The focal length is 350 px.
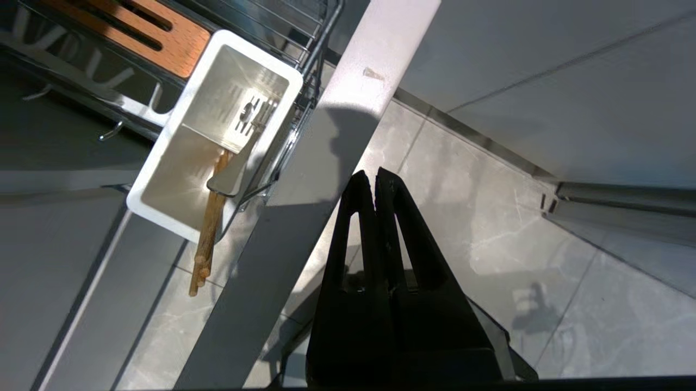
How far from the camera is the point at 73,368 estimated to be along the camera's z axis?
516mm

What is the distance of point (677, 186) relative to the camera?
0.598 metres

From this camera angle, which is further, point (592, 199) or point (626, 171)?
point (592, 199)

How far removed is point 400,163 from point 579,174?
15.94 inches

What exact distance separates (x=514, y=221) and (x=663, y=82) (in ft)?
2.072

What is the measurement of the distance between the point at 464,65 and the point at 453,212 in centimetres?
48.8

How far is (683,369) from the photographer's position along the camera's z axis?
1.006 meters

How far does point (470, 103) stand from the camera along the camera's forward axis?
674 millimetres

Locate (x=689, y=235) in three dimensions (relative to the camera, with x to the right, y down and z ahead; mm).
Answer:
(574, 59, 580)

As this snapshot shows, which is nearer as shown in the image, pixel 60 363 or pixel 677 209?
pixel 60 363

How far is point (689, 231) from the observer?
579 mm

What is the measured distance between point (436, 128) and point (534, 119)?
0.344 metres

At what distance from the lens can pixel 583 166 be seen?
2.311 feet

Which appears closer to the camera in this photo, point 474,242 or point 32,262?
point 32,262

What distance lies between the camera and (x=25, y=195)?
0.260 metres

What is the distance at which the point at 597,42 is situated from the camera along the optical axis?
367 mm

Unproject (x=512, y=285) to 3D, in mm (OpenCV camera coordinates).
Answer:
(466, 237, 976)
